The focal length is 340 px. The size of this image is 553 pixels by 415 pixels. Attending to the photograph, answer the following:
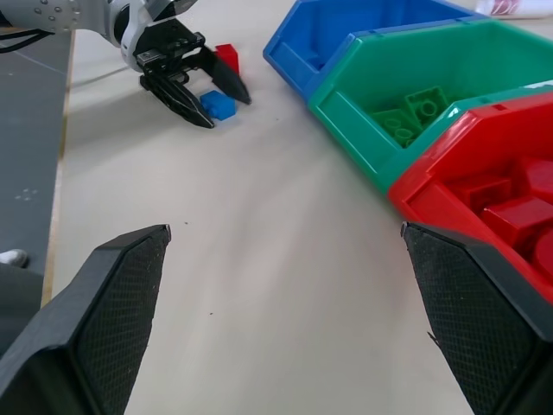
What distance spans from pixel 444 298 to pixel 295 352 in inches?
4.50

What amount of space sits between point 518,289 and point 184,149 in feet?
0.903

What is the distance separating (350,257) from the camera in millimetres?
218

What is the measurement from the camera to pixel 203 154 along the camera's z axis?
0.296m

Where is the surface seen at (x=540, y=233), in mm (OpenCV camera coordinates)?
(140, 15, 178)

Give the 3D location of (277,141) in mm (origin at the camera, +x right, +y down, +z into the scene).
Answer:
(4, -57, 307)

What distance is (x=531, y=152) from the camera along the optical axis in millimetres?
223

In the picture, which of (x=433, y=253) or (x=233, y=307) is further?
(x=233, y=307)

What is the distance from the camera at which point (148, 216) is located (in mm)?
245

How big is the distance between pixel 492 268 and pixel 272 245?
0.539 ft

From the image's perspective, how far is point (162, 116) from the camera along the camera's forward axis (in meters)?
0.337

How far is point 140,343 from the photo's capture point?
0.077 m

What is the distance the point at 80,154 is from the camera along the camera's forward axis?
29.4 centimetres

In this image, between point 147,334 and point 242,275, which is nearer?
point 147,334

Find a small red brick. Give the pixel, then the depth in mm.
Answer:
(226, 58), 367 mm

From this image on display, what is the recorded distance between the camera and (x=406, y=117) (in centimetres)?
28.4

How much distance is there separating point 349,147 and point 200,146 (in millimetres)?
130
